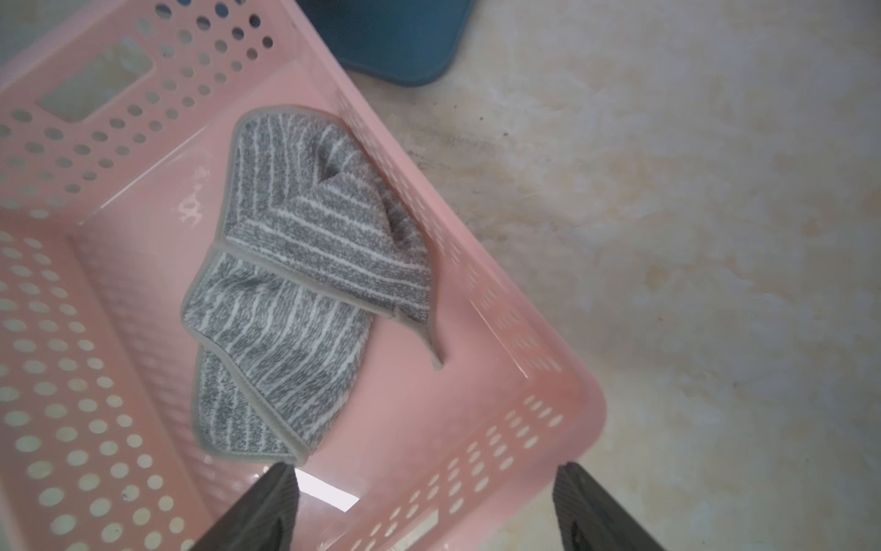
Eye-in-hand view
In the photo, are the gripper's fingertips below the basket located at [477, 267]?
Yes.
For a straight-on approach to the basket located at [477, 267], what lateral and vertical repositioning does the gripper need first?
Right by 1.9 centimetres / up by 2.9 centimetres.
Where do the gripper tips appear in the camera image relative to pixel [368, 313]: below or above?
Below.
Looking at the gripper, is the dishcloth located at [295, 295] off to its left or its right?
Left.
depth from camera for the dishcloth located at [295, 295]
20.9 centimetres.
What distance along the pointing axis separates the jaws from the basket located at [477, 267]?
7.2 centimetres.
